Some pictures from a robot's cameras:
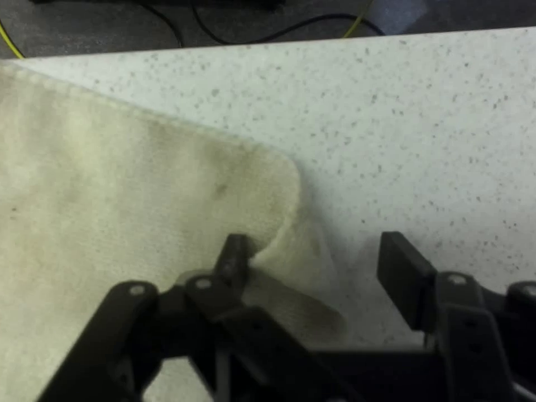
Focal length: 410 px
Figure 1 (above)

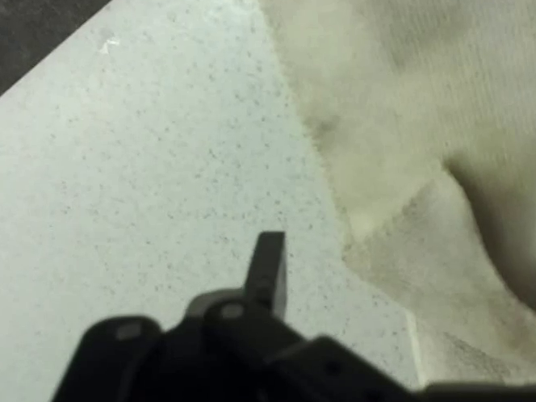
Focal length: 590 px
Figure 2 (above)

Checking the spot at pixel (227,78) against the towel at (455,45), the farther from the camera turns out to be the spot at pixel (227,78).
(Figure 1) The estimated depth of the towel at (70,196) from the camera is 5.7 in.
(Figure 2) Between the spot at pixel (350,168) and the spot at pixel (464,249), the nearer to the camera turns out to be the spot at pixel (464,249).
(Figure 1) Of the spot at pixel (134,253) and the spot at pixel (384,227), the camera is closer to the spot at pixel (134,253).
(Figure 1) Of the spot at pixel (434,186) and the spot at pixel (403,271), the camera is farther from the spot at pixel (434,186).
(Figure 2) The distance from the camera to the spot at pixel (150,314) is 13.8 in.
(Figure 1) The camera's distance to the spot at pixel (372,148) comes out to 6.7 in.
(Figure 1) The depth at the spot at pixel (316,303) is 6.4 in.
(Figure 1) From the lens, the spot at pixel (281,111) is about 6.3 in away.
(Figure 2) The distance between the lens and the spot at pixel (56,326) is 16.3 in.
